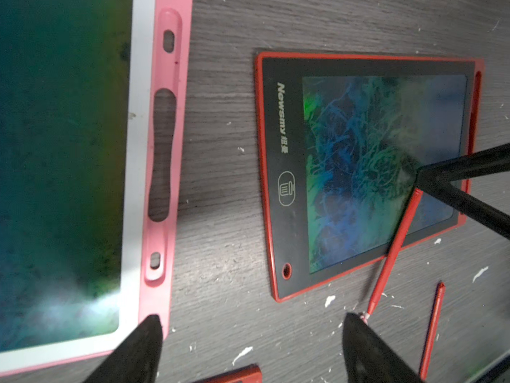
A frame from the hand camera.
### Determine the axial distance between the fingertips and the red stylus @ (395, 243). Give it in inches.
Roughly 3.7 in.

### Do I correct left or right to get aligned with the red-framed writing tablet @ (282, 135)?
Right, judging by the image.

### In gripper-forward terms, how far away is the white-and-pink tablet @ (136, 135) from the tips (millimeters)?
Something like 46 mm.

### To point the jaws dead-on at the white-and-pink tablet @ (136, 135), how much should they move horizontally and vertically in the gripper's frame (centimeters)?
The gripper should go 4.9 cm to the left and 6.2 cm up.

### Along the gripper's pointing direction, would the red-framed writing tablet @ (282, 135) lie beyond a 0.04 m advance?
yes

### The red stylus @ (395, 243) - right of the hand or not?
yes

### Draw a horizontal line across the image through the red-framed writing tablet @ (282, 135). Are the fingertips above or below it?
The fingertips appear below the red-framed writing tablet @ (282, 135) in the image.

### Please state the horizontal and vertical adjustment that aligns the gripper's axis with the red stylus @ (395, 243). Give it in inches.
To center the red stylus @ (395, 243) on the tool axis, the gripper moves 4.8 in to the right and 1.3 in down.

